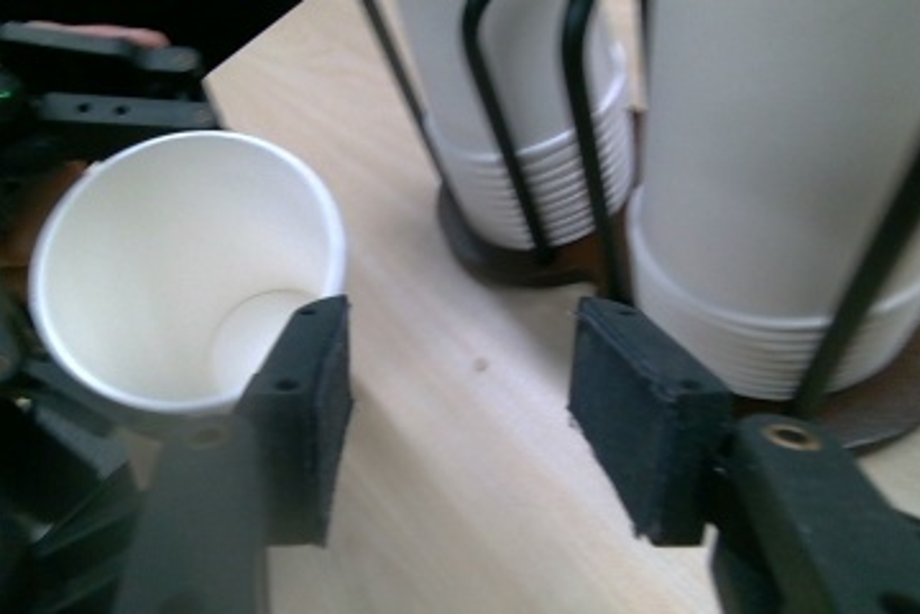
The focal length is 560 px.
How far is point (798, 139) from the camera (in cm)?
10.1
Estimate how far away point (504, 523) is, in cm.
18.7
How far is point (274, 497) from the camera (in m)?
0.07
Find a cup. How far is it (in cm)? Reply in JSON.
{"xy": [192, 239], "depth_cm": 16.6}
